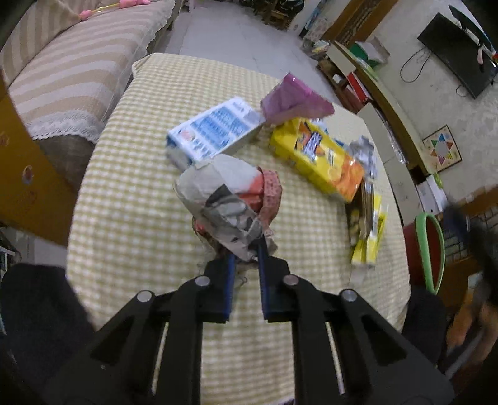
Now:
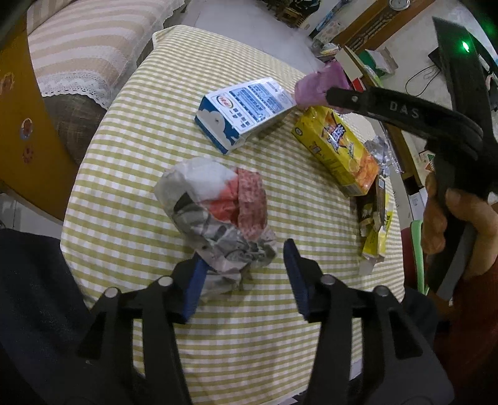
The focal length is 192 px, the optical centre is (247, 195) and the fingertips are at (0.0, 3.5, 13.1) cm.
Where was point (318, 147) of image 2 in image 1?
[293, 161]
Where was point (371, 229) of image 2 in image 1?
[358, 237]
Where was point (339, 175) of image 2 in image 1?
[319, 186]
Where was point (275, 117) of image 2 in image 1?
[242, 138]
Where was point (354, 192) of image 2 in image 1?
[339, 200]
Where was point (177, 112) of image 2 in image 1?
[152, 146]
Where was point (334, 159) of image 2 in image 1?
[310, 170]
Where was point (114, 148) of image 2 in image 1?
[101, 181]
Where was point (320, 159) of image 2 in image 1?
[298, 171]
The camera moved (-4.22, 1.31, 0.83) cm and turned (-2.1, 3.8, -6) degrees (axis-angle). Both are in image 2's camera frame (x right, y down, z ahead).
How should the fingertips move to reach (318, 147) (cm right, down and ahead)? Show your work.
Same point in image 1: (293, 161)
Lens distortion: too large to triangulate
Estimated depth ≈ 22.0 cm
Right of the camera ≈ 8.7 cm
Down from the camera ≈ -5.9 cm
Offset = (right, down, depth) - fingertips = (8.7, -5.9, 22.0) - (0.0, 3.5, 13.1) = (8.7, -9.4, 8.9) cm
Between the fingers? no
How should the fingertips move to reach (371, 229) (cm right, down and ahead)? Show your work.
Same point in image 1: (358, 237)
Lens distortion: too large to triangulate
Estimated depth ≈ 22.1 cm
Right of the camera ≈ 17.0 cm
Down from the camera ≈ 4.6 cm
Offset = (right, down, depth) - fingertips = (17.0, 4.6, 22.1) - (0.0, 3.5, 13.1) = (17.0, 1.1, 9.0) cm
Between the fingers? no
